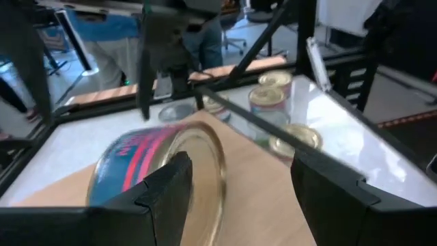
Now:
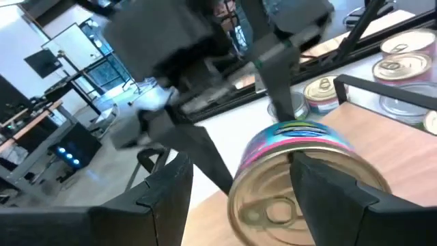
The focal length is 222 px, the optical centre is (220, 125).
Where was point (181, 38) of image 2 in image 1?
out of view
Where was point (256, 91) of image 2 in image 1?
[154, 96]
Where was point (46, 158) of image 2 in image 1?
out of view
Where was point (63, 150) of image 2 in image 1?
out of view
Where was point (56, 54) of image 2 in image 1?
out of view
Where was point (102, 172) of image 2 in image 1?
out of view
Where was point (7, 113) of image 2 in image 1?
out of view
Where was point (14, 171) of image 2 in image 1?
out of view
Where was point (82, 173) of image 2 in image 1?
out of view
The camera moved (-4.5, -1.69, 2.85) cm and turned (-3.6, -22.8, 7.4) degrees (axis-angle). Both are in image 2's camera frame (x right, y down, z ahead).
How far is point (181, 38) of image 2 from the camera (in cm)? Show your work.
In image 1: out of view, so can't triangulate
Depth by eye ≈ 11.2 cm
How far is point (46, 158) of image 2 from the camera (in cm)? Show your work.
In image 1: out of view, so can't triangulate
Depth by eye ≈ 314.5 cm
